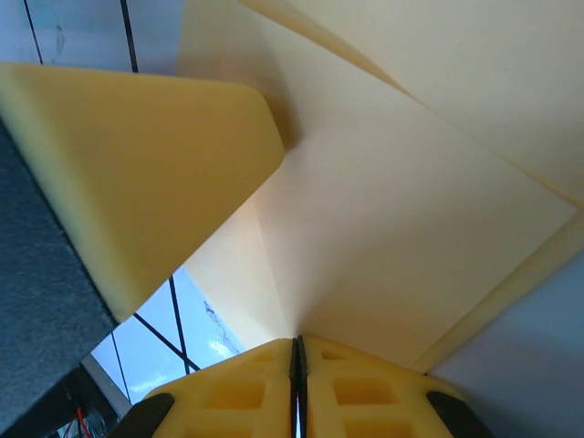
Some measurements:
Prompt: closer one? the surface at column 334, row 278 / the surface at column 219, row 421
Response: the surface at column 219, row 421

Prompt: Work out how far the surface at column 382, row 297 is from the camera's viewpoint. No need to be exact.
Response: 7 cm

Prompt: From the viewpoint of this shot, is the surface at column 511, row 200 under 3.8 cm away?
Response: nope

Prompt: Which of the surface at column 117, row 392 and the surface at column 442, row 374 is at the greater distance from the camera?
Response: the surface at column 117, row 392

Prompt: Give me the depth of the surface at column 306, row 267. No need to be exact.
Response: 9 cm

